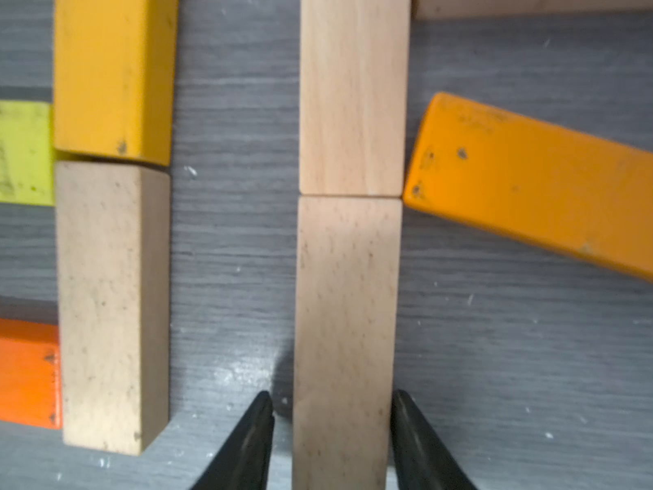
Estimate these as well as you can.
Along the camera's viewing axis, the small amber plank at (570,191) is 7 cm out.
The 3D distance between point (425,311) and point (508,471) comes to 6 cm.
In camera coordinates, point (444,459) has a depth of 6 cm.
